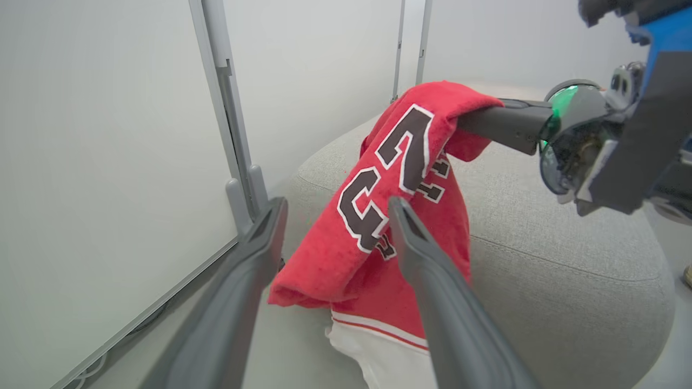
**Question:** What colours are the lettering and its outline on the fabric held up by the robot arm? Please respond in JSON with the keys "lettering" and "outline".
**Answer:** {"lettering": "black", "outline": "white"}

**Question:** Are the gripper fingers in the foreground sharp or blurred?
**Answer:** Somewhat blurred.

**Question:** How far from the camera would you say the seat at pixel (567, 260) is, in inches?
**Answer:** In camera coordinates, the seat at pixel (567, 260) has a depth of 11.0 inches.

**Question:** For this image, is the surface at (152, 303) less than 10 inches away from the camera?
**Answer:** nope

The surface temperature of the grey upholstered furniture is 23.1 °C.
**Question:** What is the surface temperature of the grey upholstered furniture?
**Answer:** The surface temperature of the grey upholstered furniture is 23.1 °C.

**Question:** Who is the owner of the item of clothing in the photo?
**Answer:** Cannot be determined from the photo.

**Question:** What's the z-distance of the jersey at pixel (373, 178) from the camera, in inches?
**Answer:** Along the camera's viewing axis, the jersey at pixel (373, 178) is 6.8 inches out.

